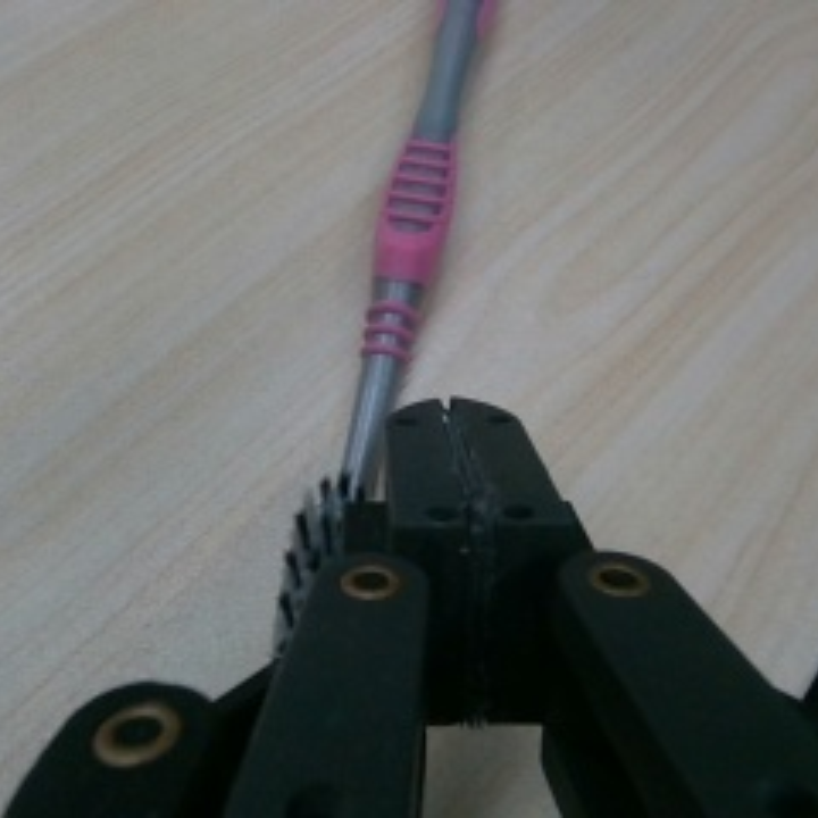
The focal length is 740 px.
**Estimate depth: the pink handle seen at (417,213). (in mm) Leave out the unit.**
135

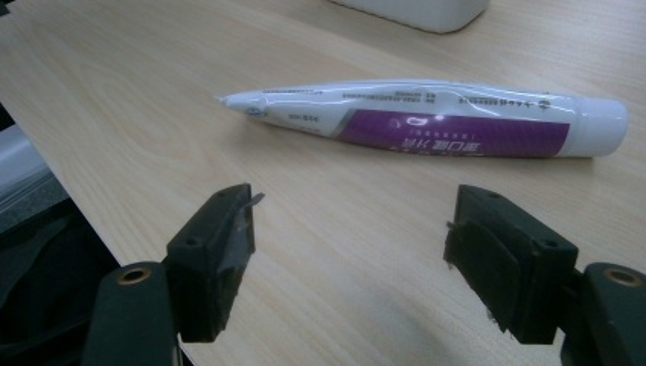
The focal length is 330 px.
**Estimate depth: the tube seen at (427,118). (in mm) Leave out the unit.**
165

